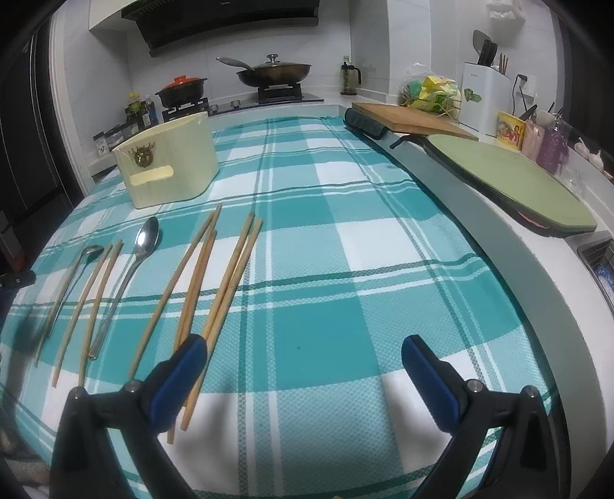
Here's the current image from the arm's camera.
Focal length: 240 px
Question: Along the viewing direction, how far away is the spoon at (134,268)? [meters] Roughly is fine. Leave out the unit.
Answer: 0.24

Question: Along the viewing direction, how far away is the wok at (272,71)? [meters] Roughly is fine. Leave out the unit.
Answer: 0.68

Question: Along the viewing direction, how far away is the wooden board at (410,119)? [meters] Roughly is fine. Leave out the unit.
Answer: 0.39

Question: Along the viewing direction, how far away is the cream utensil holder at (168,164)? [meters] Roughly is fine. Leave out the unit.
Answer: 0.30

